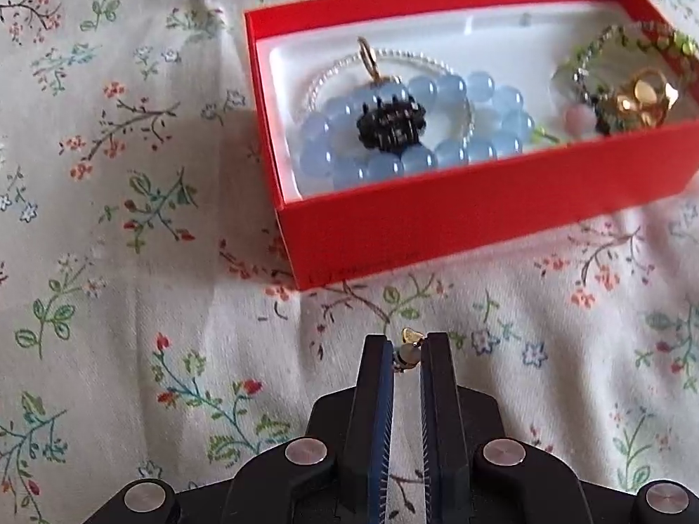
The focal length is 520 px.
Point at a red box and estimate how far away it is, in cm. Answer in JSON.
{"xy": [360, 232], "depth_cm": 16.0}
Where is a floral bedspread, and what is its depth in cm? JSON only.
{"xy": [79, 311], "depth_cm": 15.9}
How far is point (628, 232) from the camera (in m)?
0.206
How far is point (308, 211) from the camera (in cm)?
14.3
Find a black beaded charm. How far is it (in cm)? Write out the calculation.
Position in the image: (390, 127)
Opposite edges: (360, 116), (423, 131)
Apparent size = √((423 − 360)² + (131 − 116)²) = 65 px
Real size ≈ 2.2 cm
Distance from the camera = focal length × real size / apparent size = 520 × 2.2 / 65 = 17.6 cm
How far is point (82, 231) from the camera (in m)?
0.178
